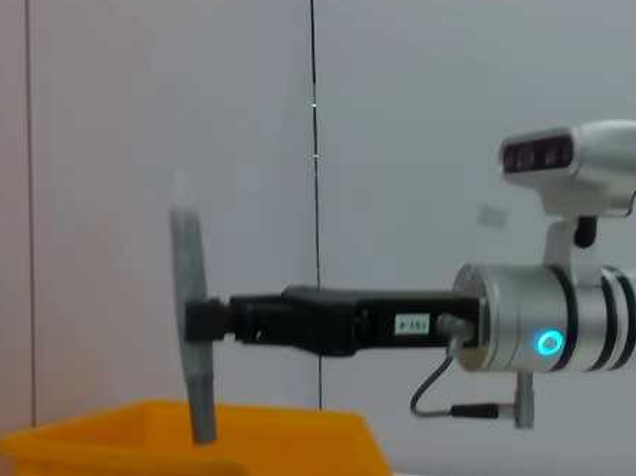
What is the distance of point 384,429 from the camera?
925 mm

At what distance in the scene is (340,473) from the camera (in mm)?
583

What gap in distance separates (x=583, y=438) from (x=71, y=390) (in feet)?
1.601

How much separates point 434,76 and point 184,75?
27.6cm

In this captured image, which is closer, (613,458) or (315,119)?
(613,458)

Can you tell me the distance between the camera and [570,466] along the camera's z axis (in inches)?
33.36

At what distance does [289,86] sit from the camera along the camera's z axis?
0.911m

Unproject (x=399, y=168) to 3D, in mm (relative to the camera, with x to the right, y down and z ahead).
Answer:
(86, -73, 915)

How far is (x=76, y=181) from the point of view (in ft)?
2.097

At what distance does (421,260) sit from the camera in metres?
0.906

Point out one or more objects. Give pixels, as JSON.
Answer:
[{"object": "grey art knife", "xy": [187, 260]}]

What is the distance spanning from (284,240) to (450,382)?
0.224 metres

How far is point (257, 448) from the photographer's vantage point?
613mm

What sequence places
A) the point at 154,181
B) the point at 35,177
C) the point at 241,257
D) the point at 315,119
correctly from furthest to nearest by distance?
the point at 315,119 → the point at 241,257 → the point at 154,181 → the point at 35,177

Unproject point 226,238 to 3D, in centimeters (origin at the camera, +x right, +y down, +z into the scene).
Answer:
(-8.4, 0.1, 80.5)

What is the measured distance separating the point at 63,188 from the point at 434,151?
0.407 meters

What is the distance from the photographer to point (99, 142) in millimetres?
661

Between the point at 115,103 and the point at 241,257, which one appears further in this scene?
the point at 241,257
